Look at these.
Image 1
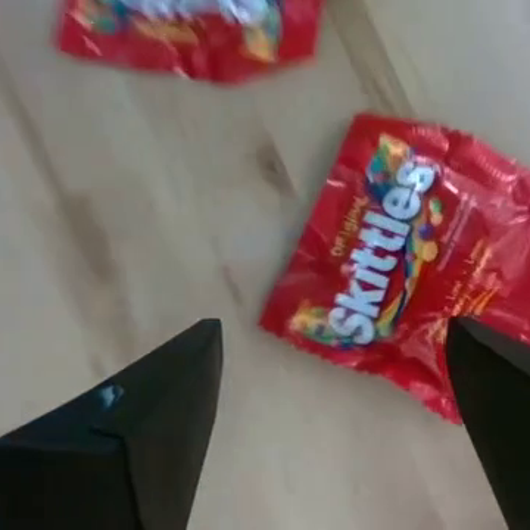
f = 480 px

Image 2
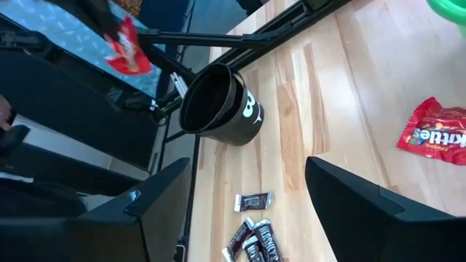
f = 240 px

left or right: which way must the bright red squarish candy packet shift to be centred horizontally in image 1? Left
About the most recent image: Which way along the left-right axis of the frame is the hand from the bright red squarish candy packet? Left
